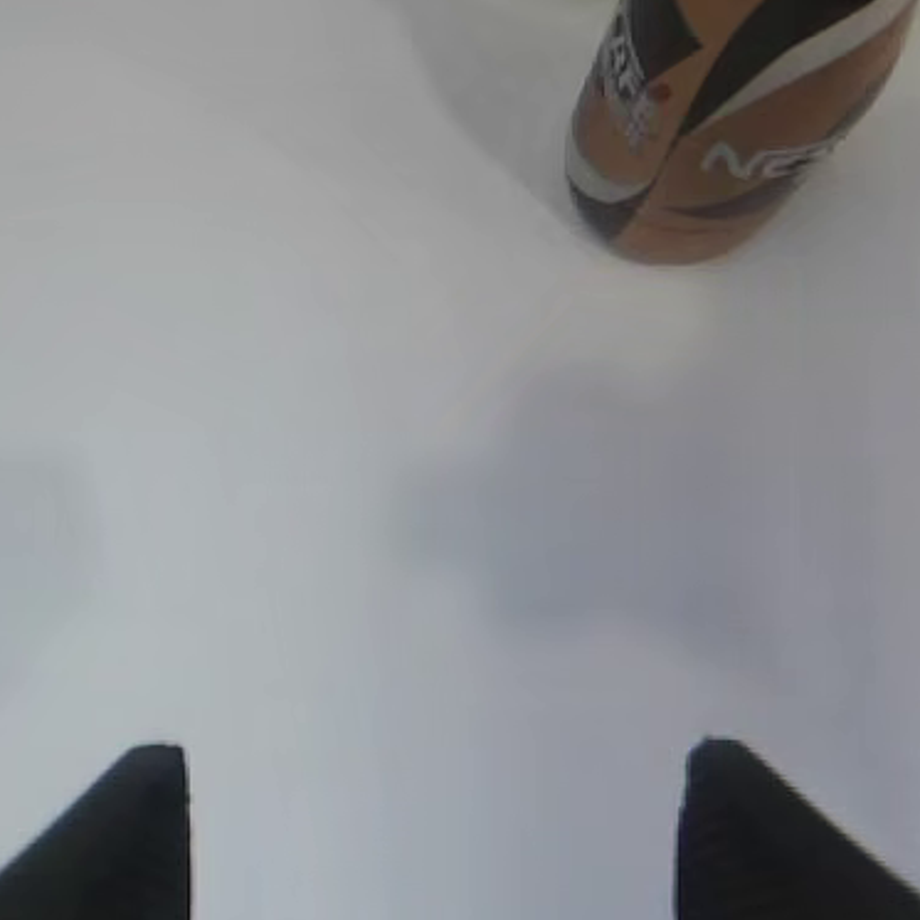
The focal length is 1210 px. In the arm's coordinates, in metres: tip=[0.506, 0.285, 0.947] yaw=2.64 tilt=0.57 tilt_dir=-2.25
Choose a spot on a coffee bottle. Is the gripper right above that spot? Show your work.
Coffee bottle: pixel (738, 67)
Where the gripper would land: (343, 781)
Gap right in the picture ≈ 0.069 m
Gap up in the picture ≈ 0.138 m
Picture right, in the arm's axes = (cos(yaw), sin(yaw)) = (cos(2.64), sin(2.64)) = (-0.877, 0.481)
Picture up, in the arm's axes = (-sin(yaw), cos(yaw)) = (-0.481, -0.877)
Move = gap right × picture right + gap up × picture up = 0.069 × (-0.877, 0.481) + 0.138 × (-0.481, -0.877) = (-0.127, -0.088) m
Goal = tip + move = (0.506, 0.285) + (-0.127, -0.088) = (0.379, 0.197) m
Length of the move = √((-0.127)² + (-0.088)²) = 0.155 m
Lined up (within 0.02 m)? 0.155 ≥ 0.02, so no
